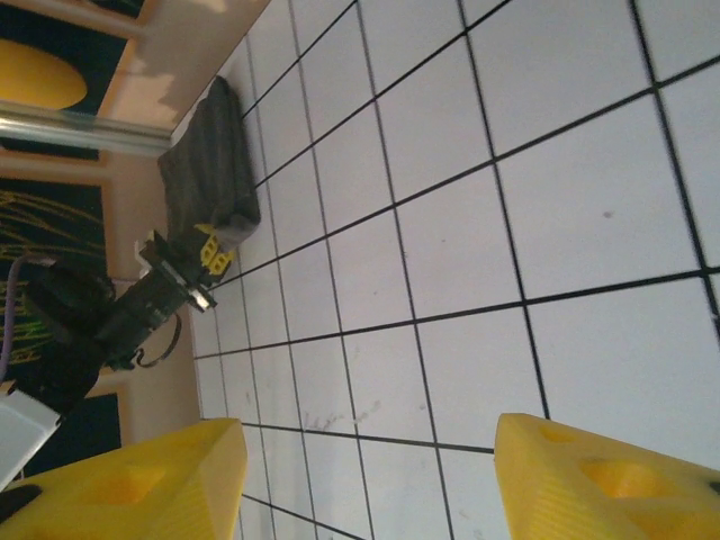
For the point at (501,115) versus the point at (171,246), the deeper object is the point at (171,246).
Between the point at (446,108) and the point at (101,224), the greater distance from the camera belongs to the point at (101,224).
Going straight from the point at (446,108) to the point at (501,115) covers 50 mm.
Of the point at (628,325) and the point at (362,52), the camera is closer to the point at (628,325).
